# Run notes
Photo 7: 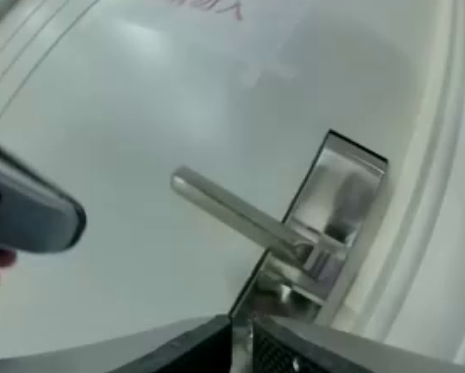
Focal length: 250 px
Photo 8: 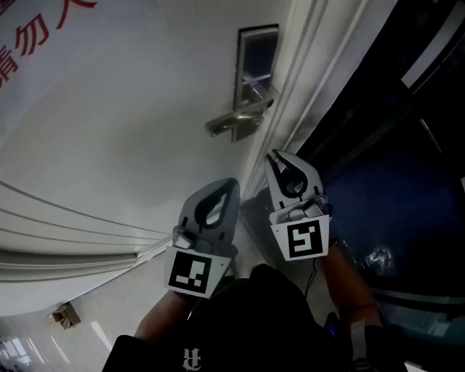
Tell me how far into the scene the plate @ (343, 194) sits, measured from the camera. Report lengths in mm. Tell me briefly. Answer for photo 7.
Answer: The plate @ (343, 194) sits about 234 millimeters away.
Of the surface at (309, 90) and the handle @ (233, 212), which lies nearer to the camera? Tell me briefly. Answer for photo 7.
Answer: That's the handle @ (233, 212).
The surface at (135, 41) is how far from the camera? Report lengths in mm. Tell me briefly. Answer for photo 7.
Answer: 297 millimeters.
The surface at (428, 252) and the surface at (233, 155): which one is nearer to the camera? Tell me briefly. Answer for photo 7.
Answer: Should be the surface at (428, 252).
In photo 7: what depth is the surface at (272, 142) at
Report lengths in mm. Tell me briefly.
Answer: Close to 257 millimeters.
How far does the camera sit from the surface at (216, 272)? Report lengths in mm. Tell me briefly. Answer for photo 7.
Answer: 233 millimeters from the camera.
